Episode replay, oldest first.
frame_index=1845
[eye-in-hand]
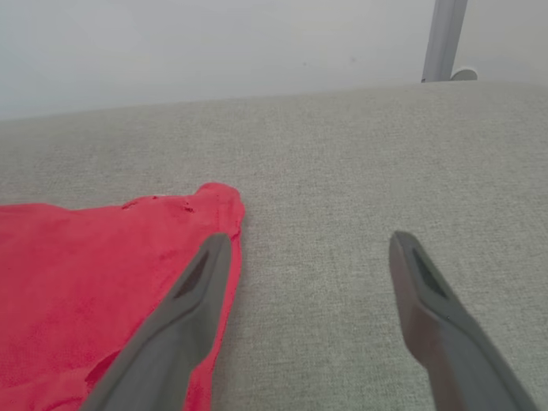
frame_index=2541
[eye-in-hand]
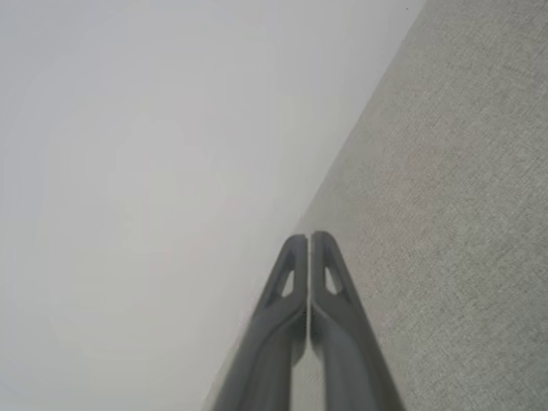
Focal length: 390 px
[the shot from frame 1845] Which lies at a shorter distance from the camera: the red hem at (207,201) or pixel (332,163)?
The closer one is the red hem at (207,201).

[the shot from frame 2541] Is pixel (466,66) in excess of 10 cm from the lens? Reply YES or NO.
YES

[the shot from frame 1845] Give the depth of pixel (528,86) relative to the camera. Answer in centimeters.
Maybe 34.1 cm.

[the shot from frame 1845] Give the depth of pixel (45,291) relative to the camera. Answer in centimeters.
21.0 cm.

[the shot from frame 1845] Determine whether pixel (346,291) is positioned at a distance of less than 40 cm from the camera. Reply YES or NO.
YES

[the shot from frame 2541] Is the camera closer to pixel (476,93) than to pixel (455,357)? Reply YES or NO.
NO

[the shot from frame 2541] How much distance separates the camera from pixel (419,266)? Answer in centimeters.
21.2 cm, roughly.

